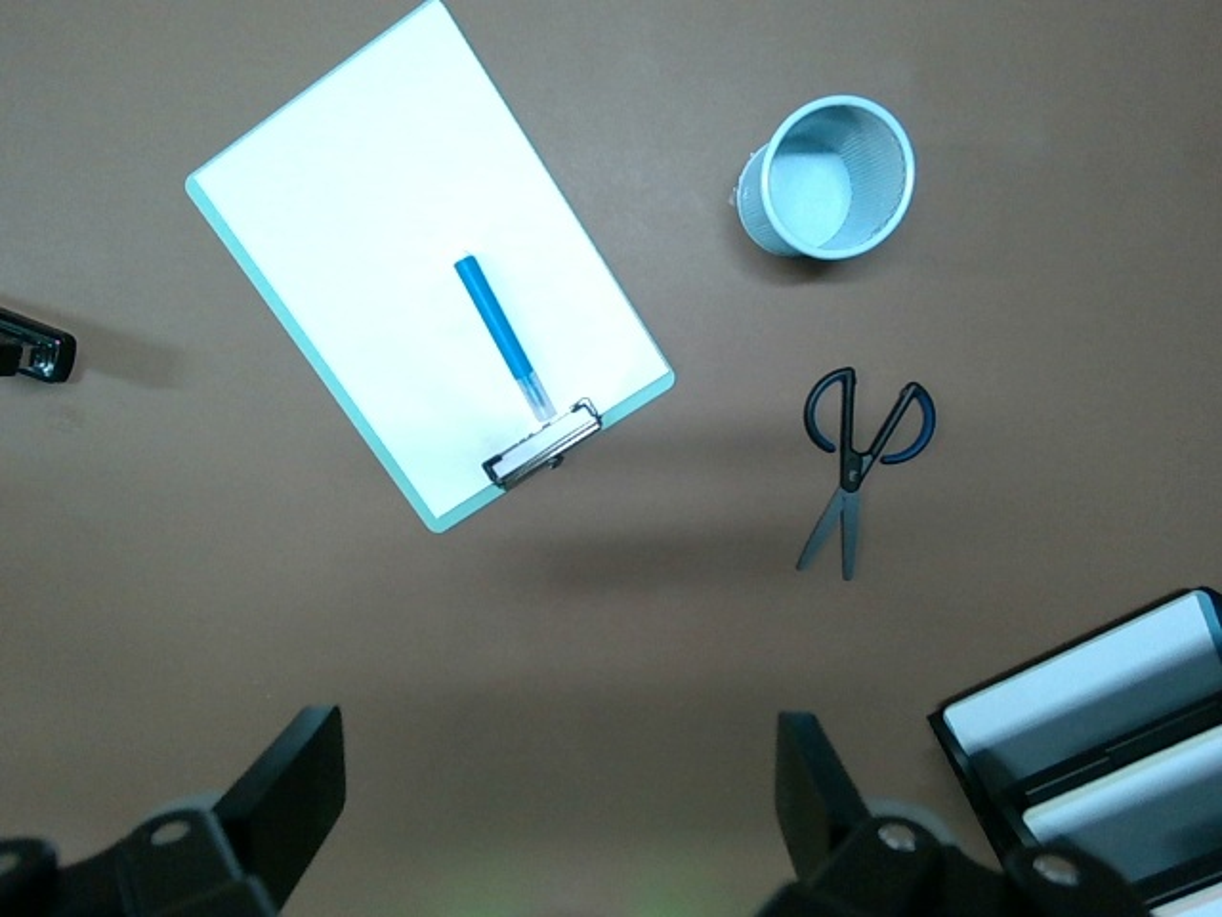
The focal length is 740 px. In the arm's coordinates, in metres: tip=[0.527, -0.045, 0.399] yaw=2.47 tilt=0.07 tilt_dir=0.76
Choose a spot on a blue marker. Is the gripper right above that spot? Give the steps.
Blue marker: pixel (468, 268)
Going straight down, the gripper lands at: (600, 444)
Gap right in the image ≈ -0.089 m
Gap up in the image ≈ 0.128 m
Image right, in the arm's axes = (cos(yaw), sin(yaw)) = (cos(2.47), sin(2.47)) = (-0.783, 0.622)
Image up, in the arm's axes = (-sin(yaw), cos(yaw)) = (-0.622, -0.783)
Move = gap right × image right + gap up × image up = -0.089 × (-0.783, 0.622) + 0.128 × (-0.622, -0.783) = (-0.010, -0.156) m
Goal = tip + move = (0.527, -0.045) + (-0.010, -0.156) = (0.517, -0.201) m
Length of the move = √((-0.010)² + (-0.156)²) = 0.156 m
Lined up (within 0.02 m)? 0.156 ≥ 0.02, so no
